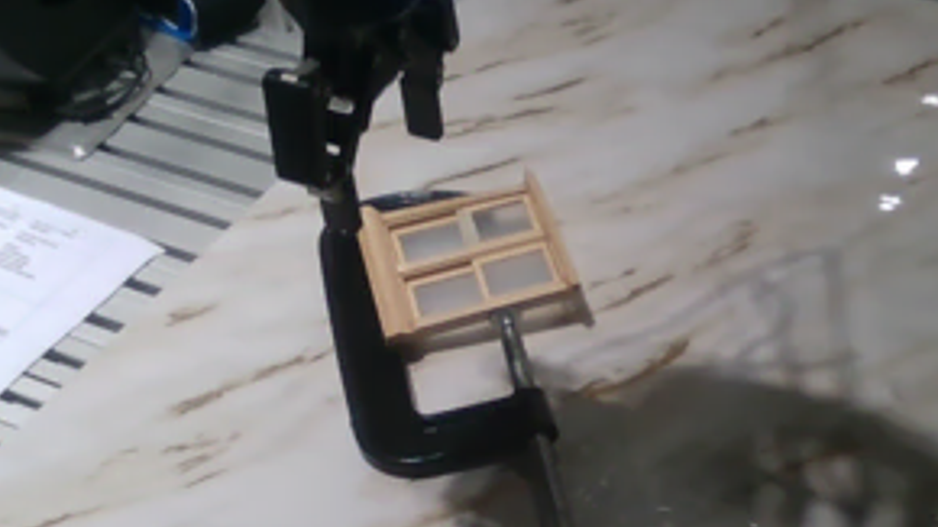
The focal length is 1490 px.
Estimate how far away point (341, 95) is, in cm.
76.8
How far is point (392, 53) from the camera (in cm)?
78.3
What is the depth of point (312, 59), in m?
0.74
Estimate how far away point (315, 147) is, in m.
0.74
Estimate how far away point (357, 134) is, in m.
0.77
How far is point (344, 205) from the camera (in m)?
0.79
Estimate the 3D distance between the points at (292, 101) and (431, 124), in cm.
14.0
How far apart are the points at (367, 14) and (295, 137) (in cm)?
7.0
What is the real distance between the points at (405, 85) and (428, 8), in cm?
4.7
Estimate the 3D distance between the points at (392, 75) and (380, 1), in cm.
7.2
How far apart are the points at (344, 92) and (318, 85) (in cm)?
3.1
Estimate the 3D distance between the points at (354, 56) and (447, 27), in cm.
9.4
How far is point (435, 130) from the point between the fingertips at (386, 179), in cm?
4.5
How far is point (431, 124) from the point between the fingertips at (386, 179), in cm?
4.5
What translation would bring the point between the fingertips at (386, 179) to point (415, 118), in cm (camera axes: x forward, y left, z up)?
1.8, -1.4, 3.9
